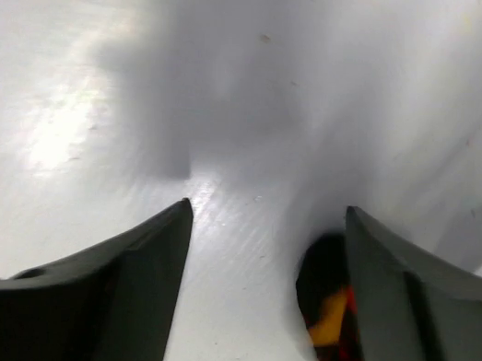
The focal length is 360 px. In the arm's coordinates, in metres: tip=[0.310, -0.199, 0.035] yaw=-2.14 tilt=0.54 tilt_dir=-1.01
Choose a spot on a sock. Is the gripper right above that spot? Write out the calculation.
Sock: at (328, 309)
Where the gripper would land: (257, 186)
Gap right in the picture ≈ 0.037 m
Gap up in the picture ≈ -0.077 m
Picture right, in the arm's axes = (cos(yaw), sin(yaw)) = (cos(-2.14), sin(-2.14)) = (-0.539, -0.842)
Picture up, in the arm's axes = (-sin(yaw), cos(yaw)) = (0.842, -0.539)
Move = gap right × picture right + gap up × picture up = 0.037 × (-0.539, -0.842) + (-0.077) × (0.842, -0.539) = (-0.085, 0.010) m
New position = tip + move = (0.310, -0.199) + (-0.085, 0.010) = (0.225, -0.189) m
Distance to move = √((-0.085)² + 0.010²) = 0.086 m
Lined up (within 0.02 m)? 0.086 ≥ 0.02, so no
